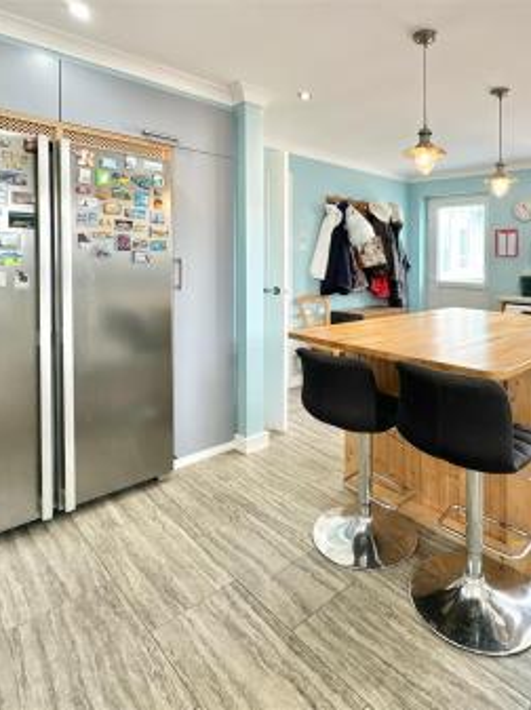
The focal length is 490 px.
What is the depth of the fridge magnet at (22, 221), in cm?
218.9
